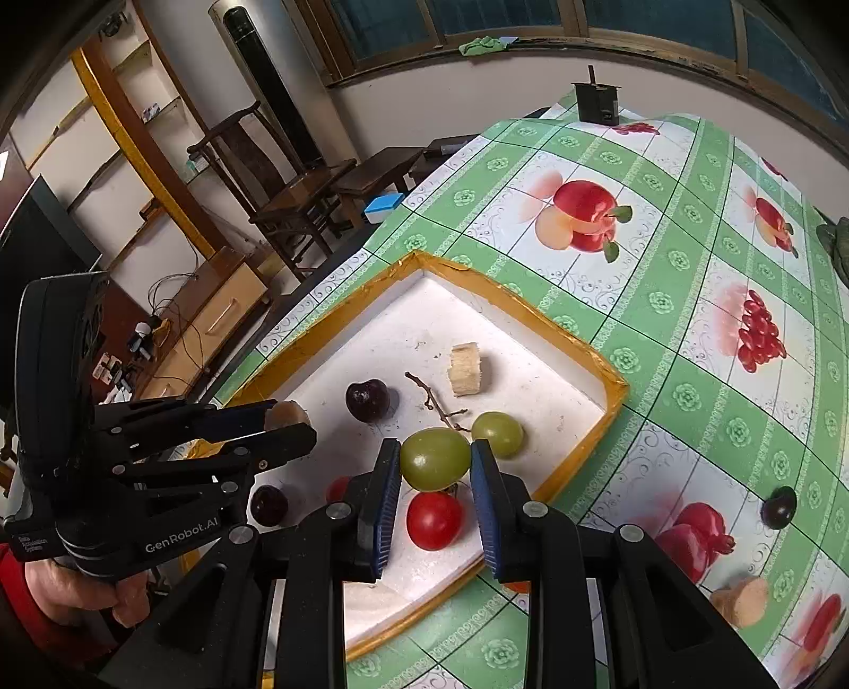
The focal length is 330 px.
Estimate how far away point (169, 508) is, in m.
0.081
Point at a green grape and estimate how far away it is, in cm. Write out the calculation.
Pixel: (434, 455)
Edges: (435, 427), (435, 490)
Span in the image = 490 − 427 = 63 px
Actual span ≈ 2.3 cm
Distance = focal length × actual span ÷ span in the image = 330 × 2.3 ÷ 63 = 12.0 cm
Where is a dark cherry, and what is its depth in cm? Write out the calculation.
Pixel: (366, 400)
Edges: (347, 406), (389, 397)
Span in the image = √((389 − 347)² + (406 − 397)²) = 43 px
Actual span ≈ 2.8 cm
Distance = focal length × actual span ÷ span in the image = 330 × 2.8 ÷ 43 = 21.5 cm
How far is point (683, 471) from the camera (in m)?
0.147
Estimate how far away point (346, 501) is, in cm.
8.5
